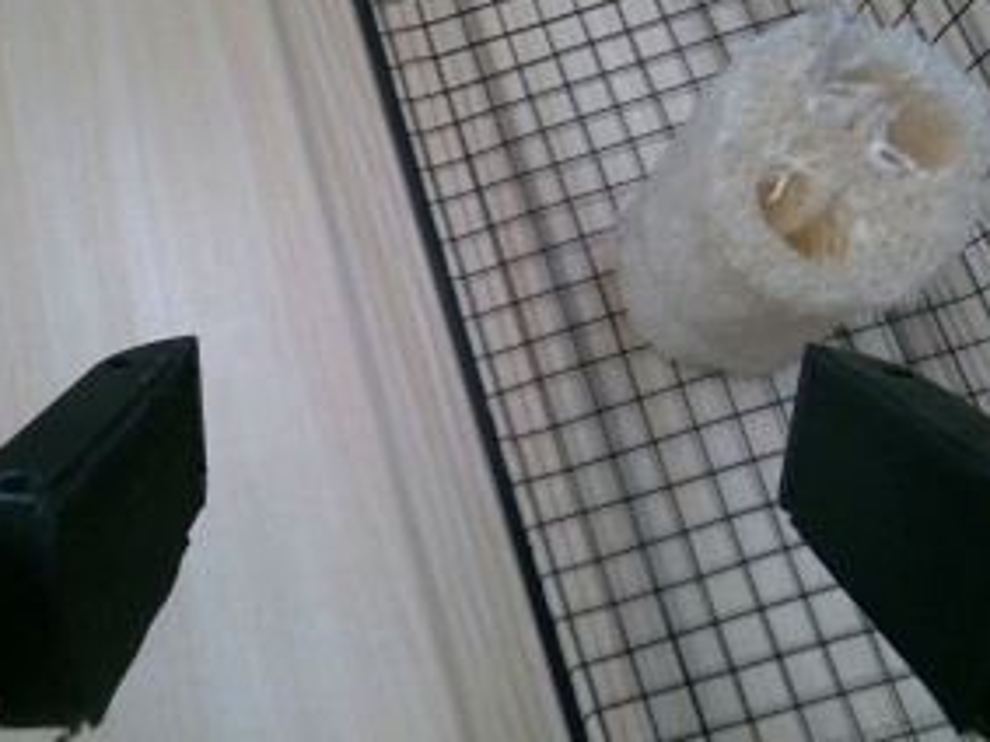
[INFO] the loofah sponge @ [802, 208] width: 5.7 centimetres
[INFO] the loofah sponge @ [802, 208] measured length: 9.5 centimetres
[INFO] the loofah sponge @ [802, 208] camera range: 15.5 centimetres
